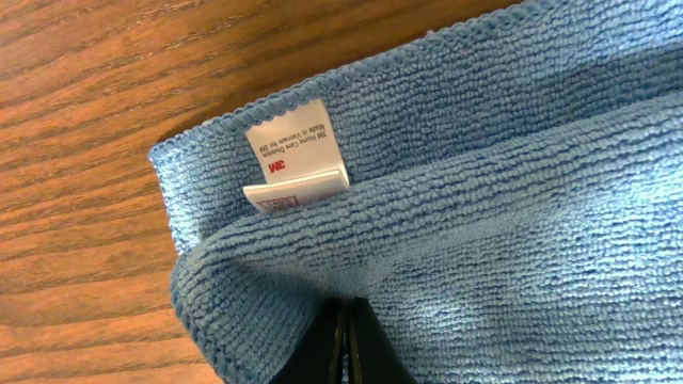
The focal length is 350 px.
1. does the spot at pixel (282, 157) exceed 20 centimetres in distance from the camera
No
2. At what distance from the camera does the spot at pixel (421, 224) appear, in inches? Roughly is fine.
It's about 3 inches away.
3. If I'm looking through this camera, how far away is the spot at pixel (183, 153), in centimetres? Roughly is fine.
Approximately 9 centimetres.
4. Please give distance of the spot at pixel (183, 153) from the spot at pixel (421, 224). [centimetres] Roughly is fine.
About 6 centimetres.
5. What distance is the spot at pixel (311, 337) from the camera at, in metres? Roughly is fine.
Close to 0.07 metres.
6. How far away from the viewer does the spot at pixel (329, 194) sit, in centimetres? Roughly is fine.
Approximately 8 centimetres.
